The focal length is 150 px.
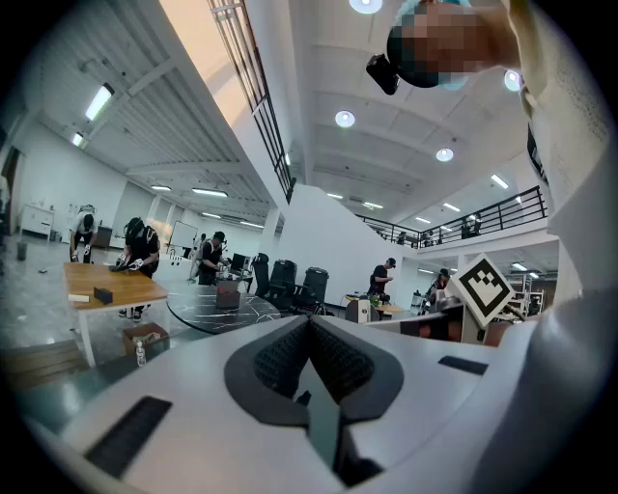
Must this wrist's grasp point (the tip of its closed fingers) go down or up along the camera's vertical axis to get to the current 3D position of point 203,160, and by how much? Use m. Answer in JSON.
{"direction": "up", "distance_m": 1.854}

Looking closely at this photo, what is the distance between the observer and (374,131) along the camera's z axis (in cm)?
415.2

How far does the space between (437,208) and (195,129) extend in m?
10.037

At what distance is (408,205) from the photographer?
7.056 metres

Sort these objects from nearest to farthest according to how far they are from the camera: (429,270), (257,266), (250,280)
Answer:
1. (257,266)
2. (250,280)
3. (429,270)

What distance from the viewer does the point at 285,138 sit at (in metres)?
3.733

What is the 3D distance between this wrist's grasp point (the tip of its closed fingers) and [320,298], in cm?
366.3

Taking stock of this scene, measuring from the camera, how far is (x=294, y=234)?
4.572 m

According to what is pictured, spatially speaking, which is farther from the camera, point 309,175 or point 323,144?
point 309,175

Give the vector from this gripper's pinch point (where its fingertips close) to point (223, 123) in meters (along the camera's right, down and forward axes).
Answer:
(-0.975, -1.455, 1.116)

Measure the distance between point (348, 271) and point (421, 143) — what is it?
17.650ft

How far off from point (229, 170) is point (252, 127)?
1064mm

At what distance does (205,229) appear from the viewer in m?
6.410

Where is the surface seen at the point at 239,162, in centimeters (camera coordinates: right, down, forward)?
(-128.7, -156.6, 237.9)

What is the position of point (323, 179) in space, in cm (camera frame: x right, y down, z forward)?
(79.5, -361.9, 758.3)

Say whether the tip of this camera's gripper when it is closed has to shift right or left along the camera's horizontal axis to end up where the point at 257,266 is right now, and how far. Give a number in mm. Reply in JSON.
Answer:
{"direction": "left", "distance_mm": 820}

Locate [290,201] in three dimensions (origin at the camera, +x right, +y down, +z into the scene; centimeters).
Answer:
(-62.4, -152.0, 482.4)

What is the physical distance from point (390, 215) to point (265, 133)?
9.102 m

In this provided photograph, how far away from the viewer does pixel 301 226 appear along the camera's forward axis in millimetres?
4611

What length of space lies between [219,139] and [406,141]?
583.4cm

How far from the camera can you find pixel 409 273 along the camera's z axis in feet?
20.266

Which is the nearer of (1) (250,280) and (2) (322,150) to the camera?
(1) (250,280)

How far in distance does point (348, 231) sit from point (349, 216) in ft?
1.627

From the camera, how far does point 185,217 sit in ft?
19.009

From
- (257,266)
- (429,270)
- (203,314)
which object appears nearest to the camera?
(203,314)

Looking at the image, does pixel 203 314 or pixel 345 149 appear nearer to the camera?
pixel 203 314

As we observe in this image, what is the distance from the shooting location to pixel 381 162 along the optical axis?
5.380 metres
